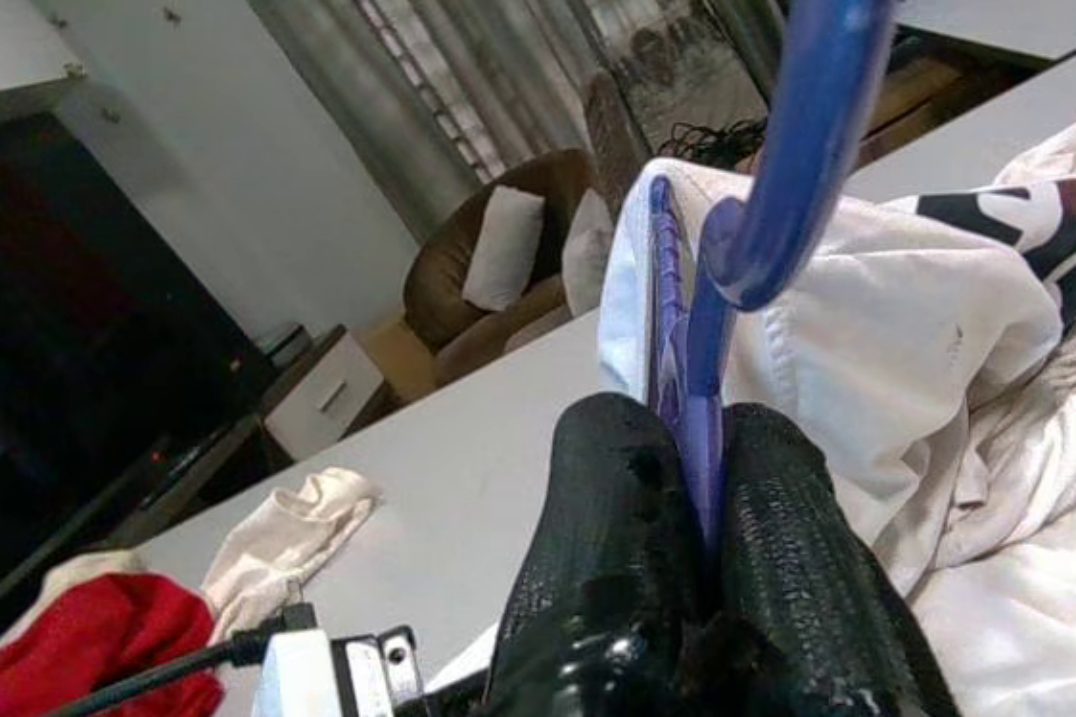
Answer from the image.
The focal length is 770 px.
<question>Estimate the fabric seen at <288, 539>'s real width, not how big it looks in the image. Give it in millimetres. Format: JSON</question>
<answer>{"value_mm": 82}</answer>
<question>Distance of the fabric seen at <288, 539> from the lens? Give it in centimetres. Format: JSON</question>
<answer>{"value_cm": 70.7}</answer>
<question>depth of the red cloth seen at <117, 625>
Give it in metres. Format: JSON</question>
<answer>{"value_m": 0.604}</answer>
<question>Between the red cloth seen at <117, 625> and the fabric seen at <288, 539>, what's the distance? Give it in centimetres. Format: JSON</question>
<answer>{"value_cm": 14.4}</answer>
